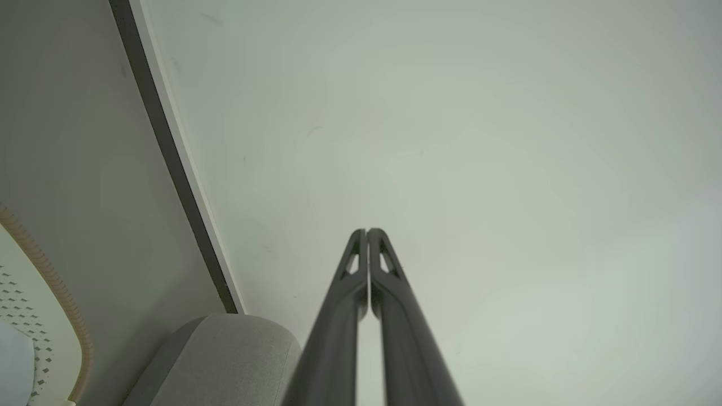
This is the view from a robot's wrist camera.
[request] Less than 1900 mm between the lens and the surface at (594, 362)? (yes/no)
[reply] yes
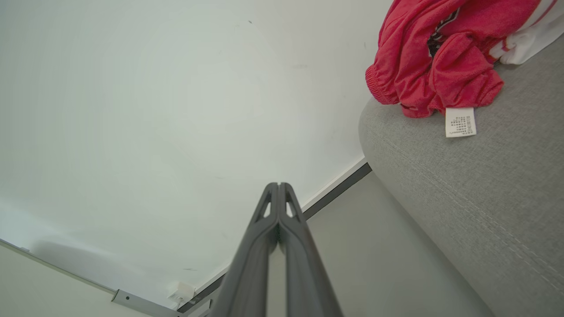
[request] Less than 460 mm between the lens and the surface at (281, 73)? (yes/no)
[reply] no
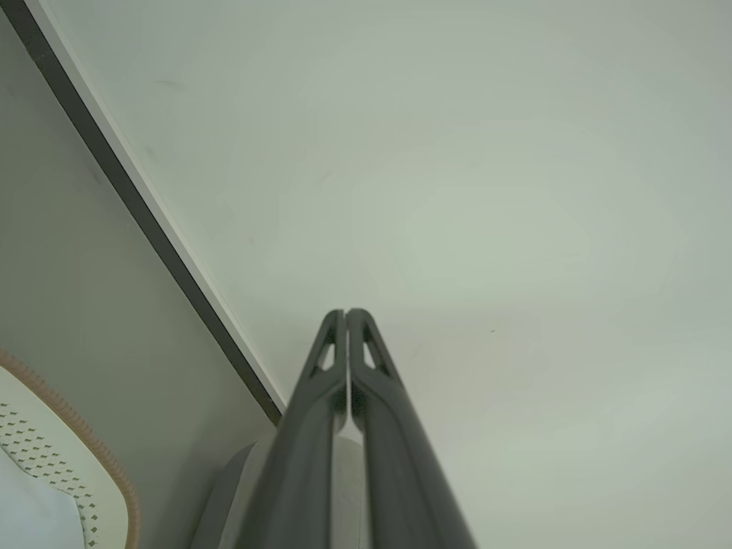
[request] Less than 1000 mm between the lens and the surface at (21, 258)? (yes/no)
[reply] yes
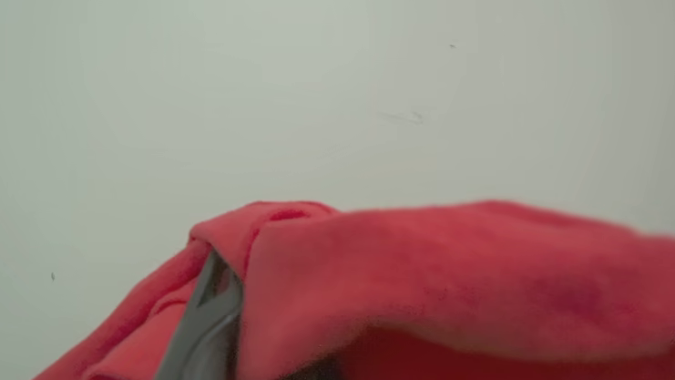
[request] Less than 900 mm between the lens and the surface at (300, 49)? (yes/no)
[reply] yes
